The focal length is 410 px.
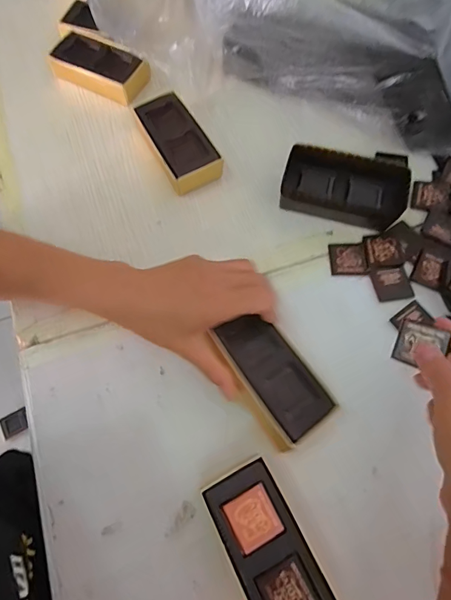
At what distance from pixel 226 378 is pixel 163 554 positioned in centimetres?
14.0

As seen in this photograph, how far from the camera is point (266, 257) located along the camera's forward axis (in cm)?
41.5

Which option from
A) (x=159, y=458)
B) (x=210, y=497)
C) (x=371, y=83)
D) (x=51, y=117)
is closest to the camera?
(x=210, y=497)

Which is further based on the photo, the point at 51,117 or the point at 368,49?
the point at 51,117

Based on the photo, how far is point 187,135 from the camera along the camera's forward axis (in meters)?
0.418

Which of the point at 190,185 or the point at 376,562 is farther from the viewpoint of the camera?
the point at 190,185

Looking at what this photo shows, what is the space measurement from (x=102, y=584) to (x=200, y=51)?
0.506 metres

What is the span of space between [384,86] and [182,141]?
206 mm

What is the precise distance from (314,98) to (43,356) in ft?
1.310

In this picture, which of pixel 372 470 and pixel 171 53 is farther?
pixel 171 53

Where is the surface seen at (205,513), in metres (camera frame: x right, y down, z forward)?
(-0.017, 0.166, 0.340)

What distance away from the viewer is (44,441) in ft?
1.140

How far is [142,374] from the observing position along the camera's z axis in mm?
371

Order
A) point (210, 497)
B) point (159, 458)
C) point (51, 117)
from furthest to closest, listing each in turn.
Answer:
point (51, 117), point (159, 458), point (210, 497)

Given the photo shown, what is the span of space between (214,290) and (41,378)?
181mm

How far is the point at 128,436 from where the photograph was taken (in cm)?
35.9

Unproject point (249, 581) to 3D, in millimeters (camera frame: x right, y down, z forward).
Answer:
(14, 190, 304)

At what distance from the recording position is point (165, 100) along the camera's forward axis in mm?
436

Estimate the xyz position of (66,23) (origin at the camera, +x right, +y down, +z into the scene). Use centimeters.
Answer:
(-20.3, -35.6, 47.3)

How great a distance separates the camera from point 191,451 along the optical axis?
0.356 m

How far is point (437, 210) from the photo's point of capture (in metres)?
0.431

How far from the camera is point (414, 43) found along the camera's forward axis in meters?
0.356

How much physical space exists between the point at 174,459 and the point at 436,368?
8.35 inches
